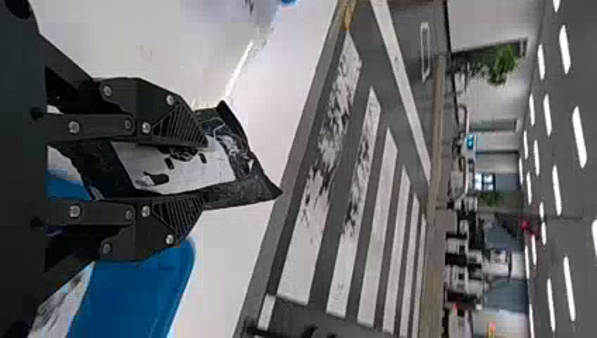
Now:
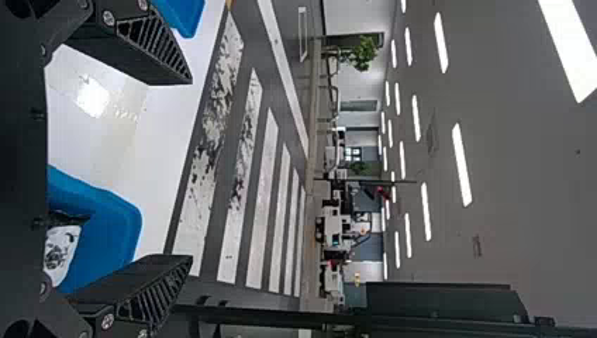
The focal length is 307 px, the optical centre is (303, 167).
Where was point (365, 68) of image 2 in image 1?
[501, 81]
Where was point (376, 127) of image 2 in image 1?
[516, 150]
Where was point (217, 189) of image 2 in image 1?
[330, 212]
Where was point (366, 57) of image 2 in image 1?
[503, 68]
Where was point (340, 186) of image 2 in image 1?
[468, 218]
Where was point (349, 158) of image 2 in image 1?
[479, 186]
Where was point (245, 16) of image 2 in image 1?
[364, 36]
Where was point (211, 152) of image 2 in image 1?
[326, 173]
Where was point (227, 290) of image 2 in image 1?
[336, 324]
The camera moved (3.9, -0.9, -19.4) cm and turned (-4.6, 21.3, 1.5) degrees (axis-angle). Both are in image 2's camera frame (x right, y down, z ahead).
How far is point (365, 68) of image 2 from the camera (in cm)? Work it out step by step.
Match in image 1: (501, 81)
Lens distortion: small
Corrected for the turn = (501, 81) rotated by (4.6, -21.3, -1.5) degrees = (366, 65)
Disparity in y = 65 - 68 = -3 px, too small to triangulate
Depth ~ 955.5 cm
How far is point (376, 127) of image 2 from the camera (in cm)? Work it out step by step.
Match in image 1: (516, 150)
Lens distortion: small
Corrected for the turn = (516, 150) rotated by (4.6, -21.3, -1.5) degrees = (377, 126)
Disparity in x = 377 - 376 = 1 px, too small to triangulate
Depth ~ 1115.2 cm
